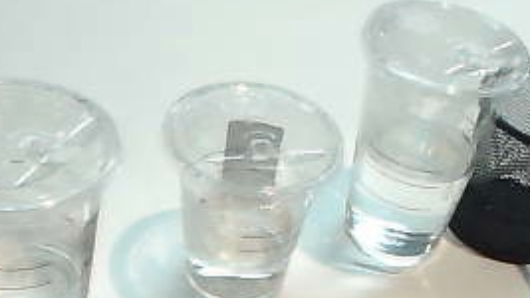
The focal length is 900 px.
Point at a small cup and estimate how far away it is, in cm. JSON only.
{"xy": [251, 146], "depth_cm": 47.1}
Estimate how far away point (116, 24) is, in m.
0.719
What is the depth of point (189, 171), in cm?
45.2
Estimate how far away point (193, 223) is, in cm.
48.2
